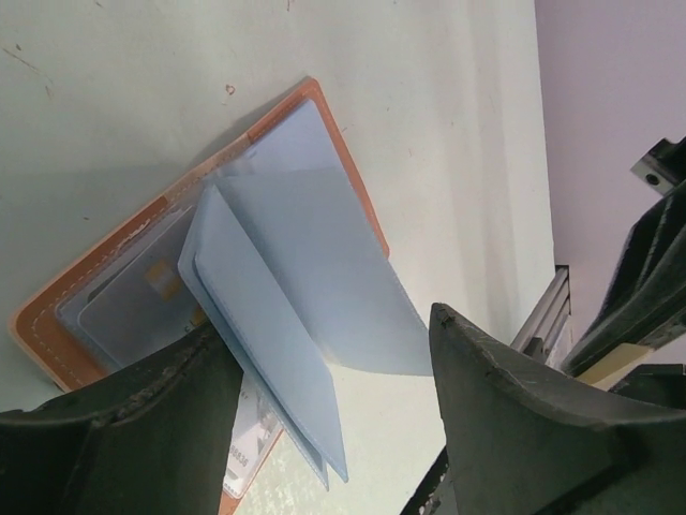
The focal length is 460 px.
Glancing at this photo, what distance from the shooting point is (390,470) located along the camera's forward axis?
26.9cm

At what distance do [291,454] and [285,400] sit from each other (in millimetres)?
78

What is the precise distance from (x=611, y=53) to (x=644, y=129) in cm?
10.6

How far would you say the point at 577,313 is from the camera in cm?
71.3

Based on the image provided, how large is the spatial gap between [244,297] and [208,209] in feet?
0.092

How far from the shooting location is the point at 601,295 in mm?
683

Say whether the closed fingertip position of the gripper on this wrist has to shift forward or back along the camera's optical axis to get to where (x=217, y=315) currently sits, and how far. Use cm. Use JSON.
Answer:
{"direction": "back", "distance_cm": 3.4}

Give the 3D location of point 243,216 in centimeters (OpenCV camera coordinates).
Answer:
(-3.3, -1.4, 15.2)

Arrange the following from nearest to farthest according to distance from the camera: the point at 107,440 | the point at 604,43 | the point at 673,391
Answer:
the point at 107,440 → the point at 673,391 → the point at 604,43

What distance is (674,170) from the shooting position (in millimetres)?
189

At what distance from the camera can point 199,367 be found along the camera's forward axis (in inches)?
3.88

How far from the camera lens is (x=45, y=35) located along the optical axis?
12.3 centimetres

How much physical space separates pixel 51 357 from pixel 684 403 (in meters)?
0.428

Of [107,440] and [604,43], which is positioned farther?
[604,43]

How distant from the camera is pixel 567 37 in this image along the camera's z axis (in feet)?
1.978

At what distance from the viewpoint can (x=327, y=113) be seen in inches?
8.58

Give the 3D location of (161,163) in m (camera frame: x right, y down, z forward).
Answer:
(-0.060, -0.031, 0.151)

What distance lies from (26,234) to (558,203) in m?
0.689

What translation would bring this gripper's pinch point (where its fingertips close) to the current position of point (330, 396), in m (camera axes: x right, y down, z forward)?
(-0.003, 0.038, 0.037)

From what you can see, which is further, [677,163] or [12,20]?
[677,163]

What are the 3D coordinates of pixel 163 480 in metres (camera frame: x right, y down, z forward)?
(-0.031, 0.038, 0.079)

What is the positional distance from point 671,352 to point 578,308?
0.132 metres

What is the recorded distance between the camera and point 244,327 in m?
0.124

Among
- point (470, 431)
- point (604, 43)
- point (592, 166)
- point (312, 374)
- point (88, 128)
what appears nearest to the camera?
point (470, 431)

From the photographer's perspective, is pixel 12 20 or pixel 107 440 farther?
pixel 12 20

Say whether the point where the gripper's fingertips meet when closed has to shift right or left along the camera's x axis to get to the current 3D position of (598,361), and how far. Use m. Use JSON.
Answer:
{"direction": "right", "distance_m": 0.094}

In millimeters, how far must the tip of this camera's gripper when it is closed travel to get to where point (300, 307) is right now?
30
